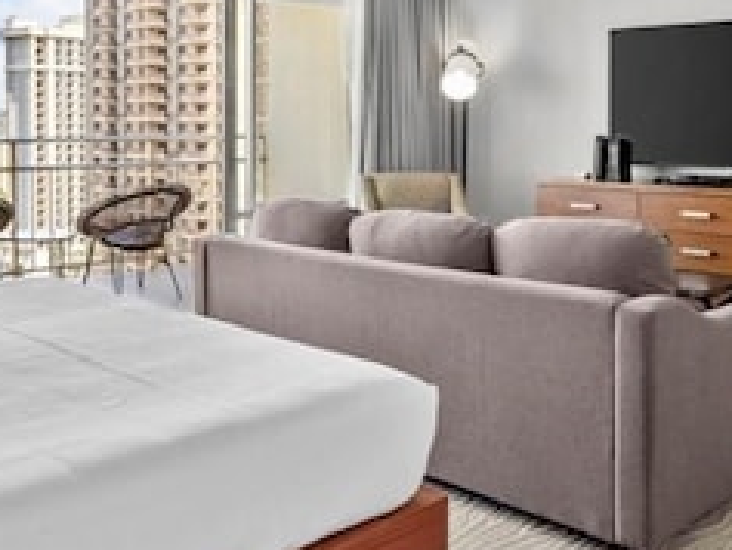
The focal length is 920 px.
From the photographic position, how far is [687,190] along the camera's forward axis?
5.02 meters

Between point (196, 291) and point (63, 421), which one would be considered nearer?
point (63, 421)

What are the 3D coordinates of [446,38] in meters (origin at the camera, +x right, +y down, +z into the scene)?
(0.54, -1.64, 6.34)

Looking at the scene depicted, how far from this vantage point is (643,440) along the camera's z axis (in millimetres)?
2500

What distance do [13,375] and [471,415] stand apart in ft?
4.52

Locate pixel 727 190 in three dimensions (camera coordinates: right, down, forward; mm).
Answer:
(1806, -460, 4952)

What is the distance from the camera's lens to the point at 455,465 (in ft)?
9.63

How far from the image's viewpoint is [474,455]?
2876 mm

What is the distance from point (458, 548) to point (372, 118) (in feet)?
11.8

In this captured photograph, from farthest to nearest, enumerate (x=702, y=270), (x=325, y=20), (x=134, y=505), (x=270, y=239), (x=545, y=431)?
(x=325, y=20)
(x=702, y=270)
(x=270, y=239)
(x=545, y=431)
(x=134, y=505)

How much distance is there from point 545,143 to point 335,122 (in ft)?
4.48

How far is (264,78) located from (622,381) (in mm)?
3988

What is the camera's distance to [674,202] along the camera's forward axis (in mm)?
5024

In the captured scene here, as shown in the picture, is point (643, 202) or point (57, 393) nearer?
point (57, 393)

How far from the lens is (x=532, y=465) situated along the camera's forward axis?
2749 mm

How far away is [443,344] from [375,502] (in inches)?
36.0

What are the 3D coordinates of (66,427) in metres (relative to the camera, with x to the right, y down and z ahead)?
(-0.55, 0.28, 1.69)

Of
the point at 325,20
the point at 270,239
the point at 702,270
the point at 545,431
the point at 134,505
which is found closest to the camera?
the point at 134,505

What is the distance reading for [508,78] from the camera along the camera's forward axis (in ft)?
20.6

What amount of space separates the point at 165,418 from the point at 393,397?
524 millimetres

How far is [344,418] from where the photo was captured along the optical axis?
6.28ft

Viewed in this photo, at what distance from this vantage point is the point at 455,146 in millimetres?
6492

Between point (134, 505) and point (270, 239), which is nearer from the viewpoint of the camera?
point (134, 505)
